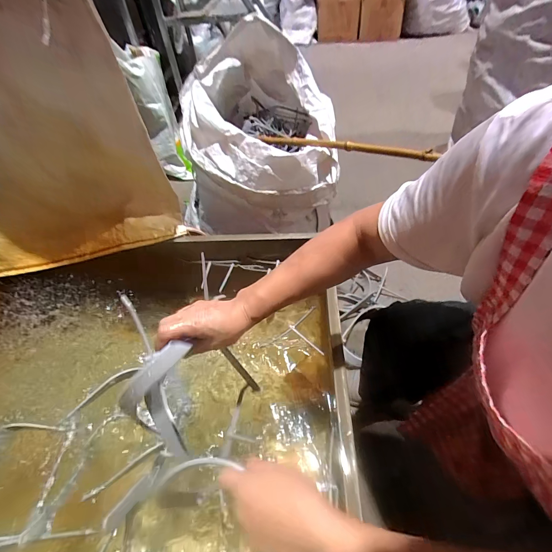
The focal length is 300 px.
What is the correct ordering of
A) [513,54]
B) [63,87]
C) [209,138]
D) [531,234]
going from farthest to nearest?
[513,54]
[209,138]
[63,87]
[531,234]

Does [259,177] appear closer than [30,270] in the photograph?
Yes

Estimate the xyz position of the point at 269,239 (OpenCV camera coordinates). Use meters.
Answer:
(-0.017, -0.093, 0.783)

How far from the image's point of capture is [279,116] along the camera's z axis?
107.6 centimetres

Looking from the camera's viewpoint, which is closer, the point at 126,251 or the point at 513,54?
the point at 126,251

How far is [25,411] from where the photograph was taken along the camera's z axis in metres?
0.569

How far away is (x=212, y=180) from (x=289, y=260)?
487 mm

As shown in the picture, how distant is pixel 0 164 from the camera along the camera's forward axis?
693 millimetres

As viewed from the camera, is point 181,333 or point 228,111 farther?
point 228,111

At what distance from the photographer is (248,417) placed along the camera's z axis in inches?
20.94

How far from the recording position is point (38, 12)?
1.586ft

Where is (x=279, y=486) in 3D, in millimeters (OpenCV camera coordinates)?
(3, 198, 277)

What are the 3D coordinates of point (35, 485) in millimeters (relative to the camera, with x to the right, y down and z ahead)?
(-390, 341, 491)

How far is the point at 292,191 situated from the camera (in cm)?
74.6

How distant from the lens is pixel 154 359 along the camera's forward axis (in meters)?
0.390

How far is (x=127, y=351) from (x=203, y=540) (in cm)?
38.0

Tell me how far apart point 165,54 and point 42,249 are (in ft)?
5.028

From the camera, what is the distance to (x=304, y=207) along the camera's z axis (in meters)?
0.813

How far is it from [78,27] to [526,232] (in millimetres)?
648

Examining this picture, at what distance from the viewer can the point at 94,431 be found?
21.31 inches

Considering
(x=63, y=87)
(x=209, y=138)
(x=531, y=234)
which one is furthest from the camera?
(x=209, y=138)

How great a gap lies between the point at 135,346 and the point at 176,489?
303 millimetres

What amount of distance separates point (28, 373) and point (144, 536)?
0.408 meters
